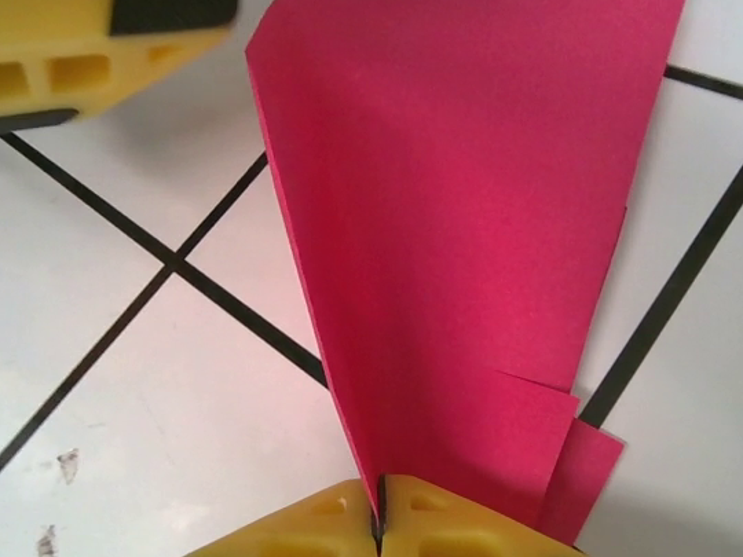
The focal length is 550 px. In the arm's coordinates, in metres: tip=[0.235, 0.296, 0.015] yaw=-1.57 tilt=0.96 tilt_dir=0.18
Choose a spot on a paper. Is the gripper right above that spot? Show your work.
Paper: pixel (456, 118)
Spot straight below the gripper: (389, 515)
Gap right in the image ~ 0.020 m
Gap up in the image ~ 0.083 m
Image right, in the arm's axes = (cos(yaw), sin(yaw)) = (cos(-1.57), sin(-1.57)) = (0.001, -1.000)
Image up, in the arm's axes = (-sin(yaw), cos(yaw)) = (1.000, 0.001)
Move = gap right * image right + gap up * image up = 0.020 * (0.001, -1.000) + 0.083 * (1.000, 0.001) = (0.083, -0.020) m
Goal = tip + move = (0.235, 0.296) + (0.083, -0.020) = (0.318, 0.276) m
Distance to move = sqrt(0.083**2 + (-0.020)**2) = 0.085 m
Lined up (within 0.02 m)? 0.085 >= 0.02, so no
